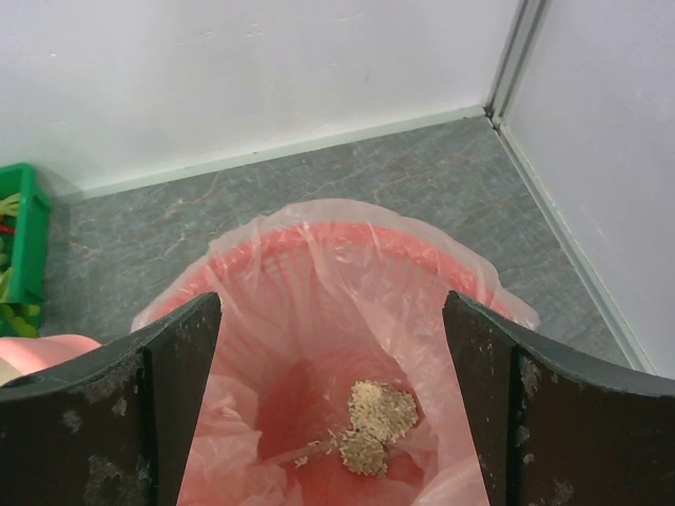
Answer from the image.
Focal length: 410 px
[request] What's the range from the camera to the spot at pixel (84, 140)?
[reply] 564 millimeters.
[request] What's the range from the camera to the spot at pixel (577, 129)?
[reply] 521 millimeters.
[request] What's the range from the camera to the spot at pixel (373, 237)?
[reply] 287 millimeters.
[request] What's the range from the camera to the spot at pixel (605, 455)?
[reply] 63 millimeters.
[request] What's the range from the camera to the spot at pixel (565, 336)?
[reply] 466 millimeters.
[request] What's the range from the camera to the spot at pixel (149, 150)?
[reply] 601 millimeters.
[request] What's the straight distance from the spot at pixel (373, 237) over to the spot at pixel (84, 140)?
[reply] 487 millimeters.
